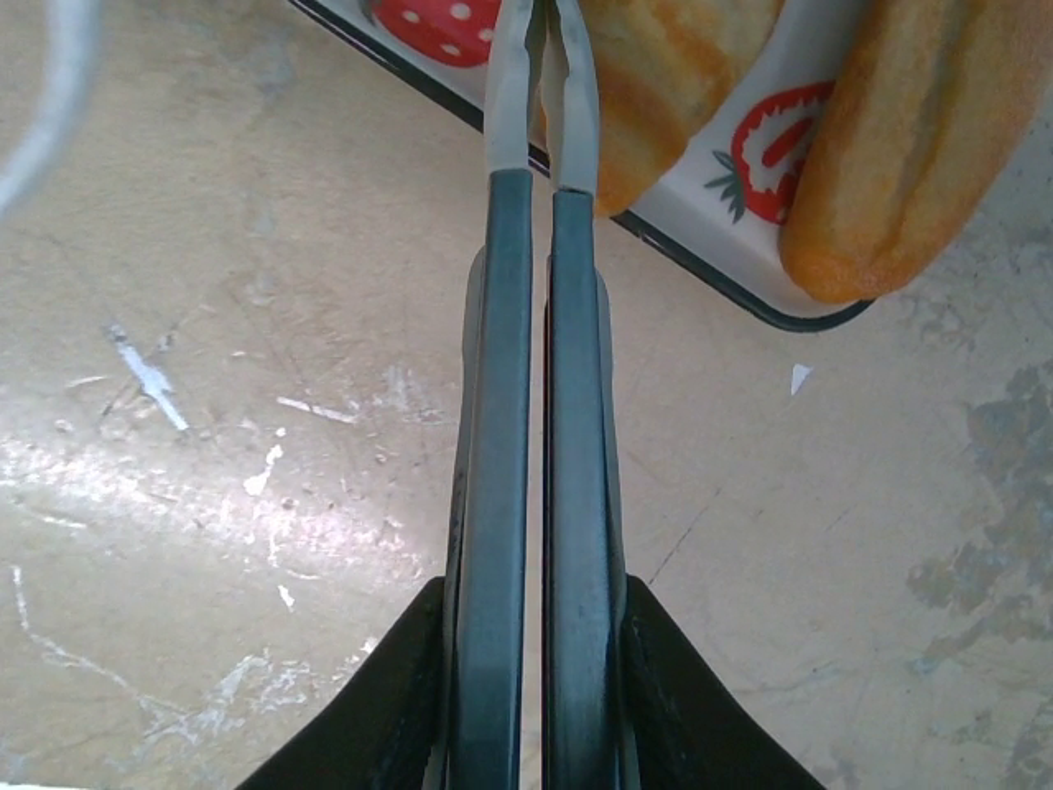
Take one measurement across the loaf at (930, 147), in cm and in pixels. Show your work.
Actual size ≈ 5.9 cm
Opposite edges: (827, 105), (996, 175)
Size in pixels = √((996 - 827)² + (175 - 105)²) = 183 px
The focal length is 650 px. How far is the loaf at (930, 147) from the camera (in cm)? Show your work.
Depth = focal length · actual size / size in pixels = 650 · 5.9 / 183 = 21.0 cm
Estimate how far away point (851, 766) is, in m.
0.345
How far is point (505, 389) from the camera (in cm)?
8.4
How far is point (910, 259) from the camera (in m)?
0.218
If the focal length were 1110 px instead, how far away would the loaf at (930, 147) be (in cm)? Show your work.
Depth = focal length · actual size / size in pixels = 1110 · 5.9 / 183 = 35.8 cm
